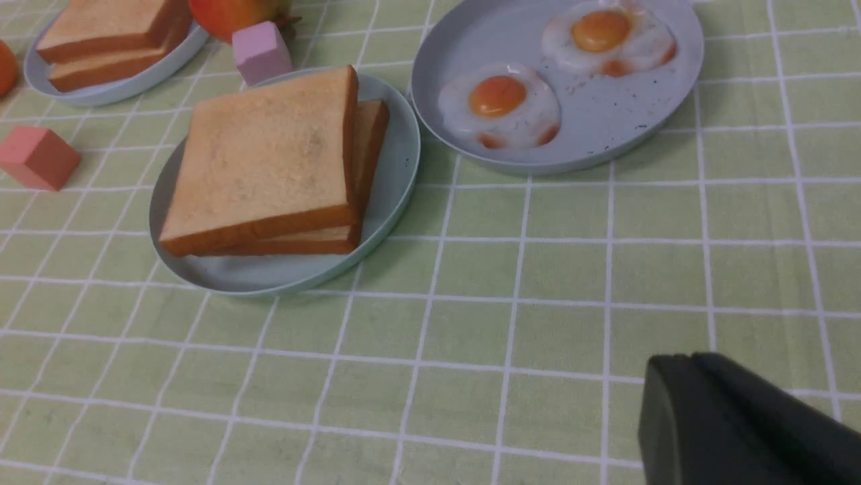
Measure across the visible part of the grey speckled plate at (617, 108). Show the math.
True size ≈ 17.8 cm
Edge pixels: (412, 87), (692, 87)
Size in pixels = 692 - 412 = 280 px
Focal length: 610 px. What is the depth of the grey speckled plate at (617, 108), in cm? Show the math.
Distance from the camera = focal length × true size / size in pixels = 610 × 17.8 / 280 = 38.8 cm
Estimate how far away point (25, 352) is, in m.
0.39
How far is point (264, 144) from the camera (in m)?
0.38
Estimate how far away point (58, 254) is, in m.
0.44
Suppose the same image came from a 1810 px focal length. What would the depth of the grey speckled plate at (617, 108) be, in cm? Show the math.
Distance from the camera = focal length × true size / size in pixels = 1810 × 17.8 / 280 = 115.1 cm
